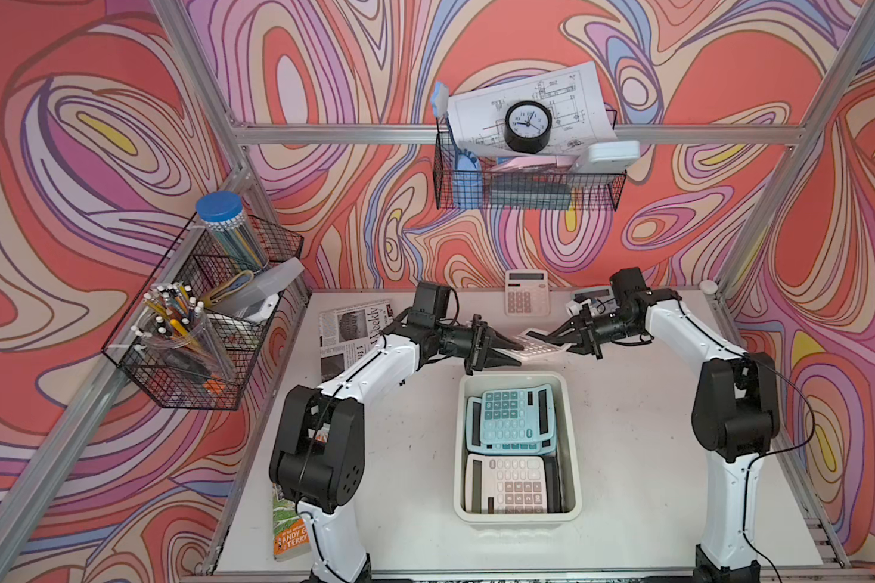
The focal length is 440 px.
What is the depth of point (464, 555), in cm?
81.9
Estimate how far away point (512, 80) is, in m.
0.845
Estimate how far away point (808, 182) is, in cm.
93.3
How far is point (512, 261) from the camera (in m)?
1.200
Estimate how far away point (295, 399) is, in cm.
50.8
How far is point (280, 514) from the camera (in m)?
0.801
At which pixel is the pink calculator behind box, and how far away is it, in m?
(493, 483), 0.798 m
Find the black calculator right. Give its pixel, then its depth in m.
(552, 471), 0.813 m
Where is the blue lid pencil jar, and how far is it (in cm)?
(222, 211), 70.2 cm
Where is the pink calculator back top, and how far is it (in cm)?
(531, 287), 120.4 cm
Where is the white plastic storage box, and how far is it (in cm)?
(517, 465), 82.0 cm
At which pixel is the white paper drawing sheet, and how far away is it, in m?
(574, 99), 0.844 m
